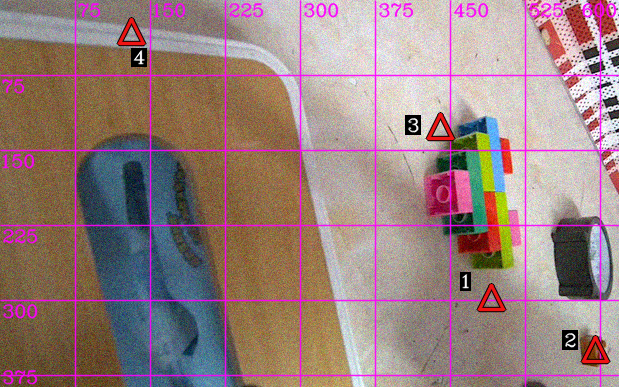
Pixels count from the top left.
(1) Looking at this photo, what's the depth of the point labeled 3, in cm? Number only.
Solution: 30.1
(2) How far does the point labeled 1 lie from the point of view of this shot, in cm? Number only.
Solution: 31.3
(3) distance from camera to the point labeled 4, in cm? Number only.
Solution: 12.5
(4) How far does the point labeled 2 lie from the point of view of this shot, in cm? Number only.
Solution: 39.8
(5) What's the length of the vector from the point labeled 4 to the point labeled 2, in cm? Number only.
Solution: 56.5
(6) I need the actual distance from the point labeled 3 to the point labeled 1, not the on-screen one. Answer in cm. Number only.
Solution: 16.3
